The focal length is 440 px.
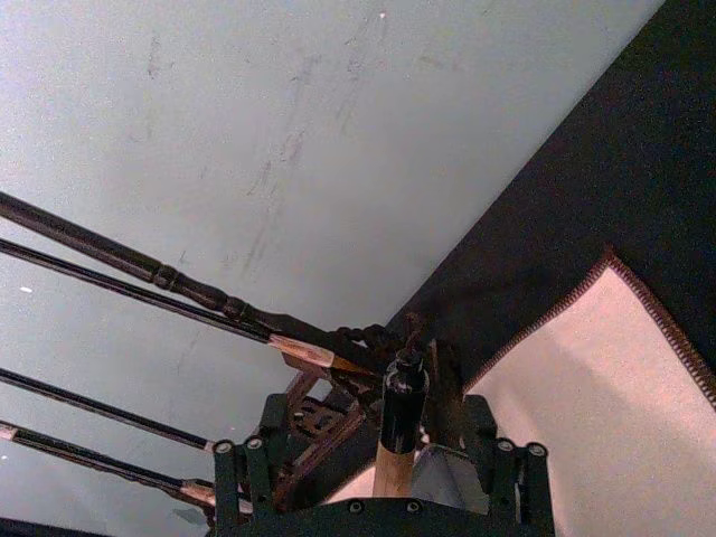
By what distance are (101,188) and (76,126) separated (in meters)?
0.056

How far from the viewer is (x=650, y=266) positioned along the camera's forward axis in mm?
208

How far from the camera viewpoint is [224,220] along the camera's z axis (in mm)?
408

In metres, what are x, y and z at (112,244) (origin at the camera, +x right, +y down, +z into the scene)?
(-0.129, -0.013, 0.232)

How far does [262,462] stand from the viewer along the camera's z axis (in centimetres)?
13.2

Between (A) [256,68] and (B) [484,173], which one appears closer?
(A) [256,68]

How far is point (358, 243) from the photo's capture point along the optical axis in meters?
0.416

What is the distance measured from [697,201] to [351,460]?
327mm

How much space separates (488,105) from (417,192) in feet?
0.291

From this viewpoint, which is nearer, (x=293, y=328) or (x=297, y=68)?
(x=293, y=328)

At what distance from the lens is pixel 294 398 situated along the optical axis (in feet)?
0.976

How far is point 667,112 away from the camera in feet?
0.774

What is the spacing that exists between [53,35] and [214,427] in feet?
1.666

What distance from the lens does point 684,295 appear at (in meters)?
0.188

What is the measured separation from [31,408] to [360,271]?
540mm

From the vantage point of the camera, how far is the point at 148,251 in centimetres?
43.5

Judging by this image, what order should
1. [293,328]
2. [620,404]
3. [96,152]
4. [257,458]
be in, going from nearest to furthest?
[257,458], [620,404], [293,328], [96,152]

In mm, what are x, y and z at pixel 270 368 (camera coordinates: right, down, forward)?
(-105, 122, 540)

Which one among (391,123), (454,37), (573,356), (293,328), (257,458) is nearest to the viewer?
(257,458)

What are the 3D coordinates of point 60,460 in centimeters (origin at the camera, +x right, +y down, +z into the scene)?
(-48.2, 31.3, 71.4)

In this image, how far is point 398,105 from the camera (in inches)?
13.18

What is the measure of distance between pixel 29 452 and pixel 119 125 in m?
0.628

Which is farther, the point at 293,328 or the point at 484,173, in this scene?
the point at 484,173
